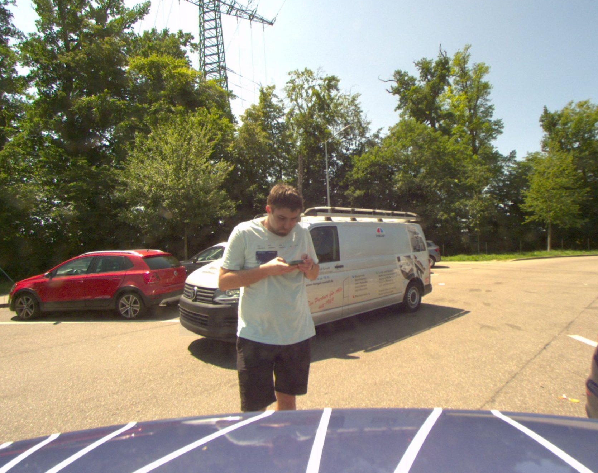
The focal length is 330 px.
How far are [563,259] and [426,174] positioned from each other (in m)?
11.5

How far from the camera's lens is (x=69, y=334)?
6.81m

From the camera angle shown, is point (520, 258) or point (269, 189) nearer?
point (520, 258)

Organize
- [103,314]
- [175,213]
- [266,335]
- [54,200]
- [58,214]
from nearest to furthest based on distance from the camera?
1. [266,335]
2. [103,314]
3. [175,213]
4. [58,214]
5. [54,200]

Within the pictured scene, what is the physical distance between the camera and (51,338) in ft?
21.7

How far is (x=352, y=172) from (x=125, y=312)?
23.6 meters

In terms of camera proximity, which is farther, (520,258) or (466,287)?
(520,258)

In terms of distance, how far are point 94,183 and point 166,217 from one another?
283 inches

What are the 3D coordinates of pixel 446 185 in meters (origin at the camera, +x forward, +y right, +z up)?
(25.66, 12.23, 4.16)

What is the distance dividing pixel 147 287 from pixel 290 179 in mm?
23059

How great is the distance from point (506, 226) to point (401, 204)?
15.1 m

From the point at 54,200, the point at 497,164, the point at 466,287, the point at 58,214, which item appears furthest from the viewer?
the point at 497,164

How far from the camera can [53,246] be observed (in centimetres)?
2073

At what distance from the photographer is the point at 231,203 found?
19793 mm

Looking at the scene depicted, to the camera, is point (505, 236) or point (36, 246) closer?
point (36, 246)

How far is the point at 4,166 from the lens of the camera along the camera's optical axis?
44.6ft

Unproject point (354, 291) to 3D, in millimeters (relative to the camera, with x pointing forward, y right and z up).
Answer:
(5288, 950, -903)

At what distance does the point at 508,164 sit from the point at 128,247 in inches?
1564

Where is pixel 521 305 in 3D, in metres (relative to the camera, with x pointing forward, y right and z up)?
(7.14, 5.28, -1.62)

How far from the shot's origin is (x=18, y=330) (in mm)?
7439

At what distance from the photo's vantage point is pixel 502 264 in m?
18.2

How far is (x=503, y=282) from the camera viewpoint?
1126 centimetres

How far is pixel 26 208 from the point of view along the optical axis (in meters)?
14.6
